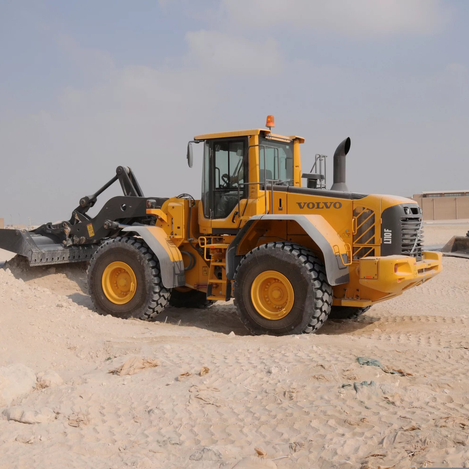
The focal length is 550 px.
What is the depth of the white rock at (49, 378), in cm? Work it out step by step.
Opposite edges: (36, 384), (62, 380)
Real size ≈ 26.2 cm
Size in pixels = √((62 − 36)² + (384 − 380)²) = 26 px
Distance from the camera = focal length × real size / size in pixels = 550 × 26.2 / 26 = 554.2 cm
